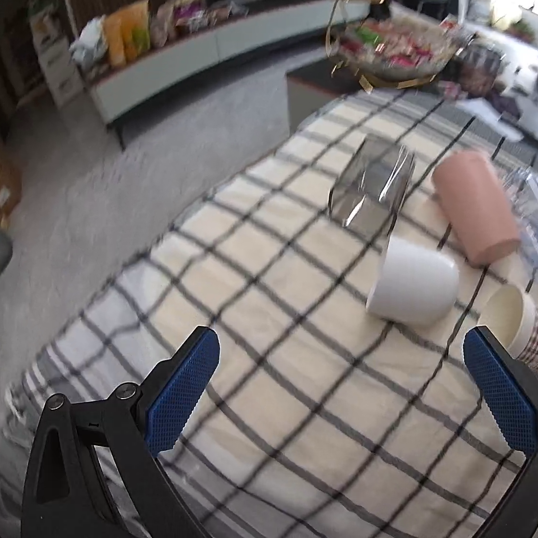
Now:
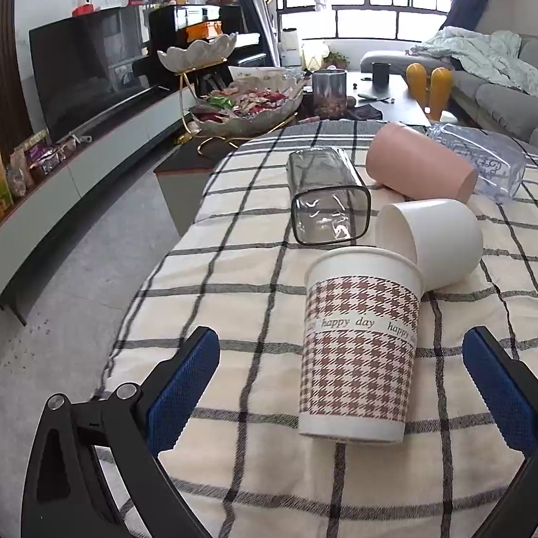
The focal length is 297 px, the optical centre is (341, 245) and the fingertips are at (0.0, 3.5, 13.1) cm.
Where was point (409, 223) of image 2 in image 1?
[384, 264]
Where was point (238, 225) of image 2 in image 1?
[302, 176]
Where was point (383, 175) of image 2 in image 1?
[443, 188]
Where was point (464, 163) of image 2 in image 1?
[513, 227]
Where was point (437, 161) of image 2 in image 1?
[489, 210]
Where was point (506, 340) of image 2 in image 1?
[409, 394]
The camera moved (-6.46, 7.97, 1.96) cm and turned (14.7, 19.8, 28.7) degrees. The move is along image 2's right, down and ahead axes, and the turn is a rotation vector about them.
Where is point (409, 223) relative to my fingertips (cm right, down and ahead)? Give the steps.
In image 1: (384, 264)
Lens distortion: small
Without the rotation = (384, 264) rotated by (-14.7, -19.8, -28.7) degrees = (308, 343)
Disparity in y = 343 − 223 = 120 px
Pixels from centre = 343 − 245 = 98 px
Depth = (focal length × move down − pixels from centre × move ahead) ÷ disparity = (297 × 7.97 − 98 × 1.96) ÷ 120 = (2367.09 − 192.08) ÷ 120 = 2175.01 ÷ 120 = 18.1 cm
Right of the camera = (x − centre x) × depth ÷ focal length = (409 − 341) × 18.1 ÷ 297 = 4.1 cm
Down from the camera = (y − centre y) × depth ÷ focal length = (223 − 245) × 18.1 ÷ 297 = -1.3 cm
Offset = (right, down, depth) − fingertips = (4.1, -1.3, 18.1) − (0.0, 3.5, 13.1) = (4.1, -4.8, 5.0) cm
Between the fingers? no
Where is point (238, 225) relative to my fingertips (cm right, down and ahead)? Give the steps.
In image 1: (302, 176)
Lens distortion: small
Without the rotation = (302, 176) rotated by (-14.7, -19.8, -28.7) degrees = (180, 305)
Disparity in y = 305 − 225 = 80 px
Pixels from centre = 305 − 245 = 60 px
Depth = (focal length × move down − pixels from centre × move ahead) ÷ disparity = (297 × 7.97 − 60 × 1.96) ÷ 80 = (2367.09 − 117.6) ÷ 80 = 2249.49 ÷ 80 = 28.1 cm
Right of the camera ≈ -10.2 cm
Down from the camera ≈ -2.0 cm
Offset = (right, down, depth) − fingertips = (-10.2, -2.0, 28.1) − (0.0, 3.5, 13.1) = (-10.2, -5.5, 15.0) cm
Between the fingers? no
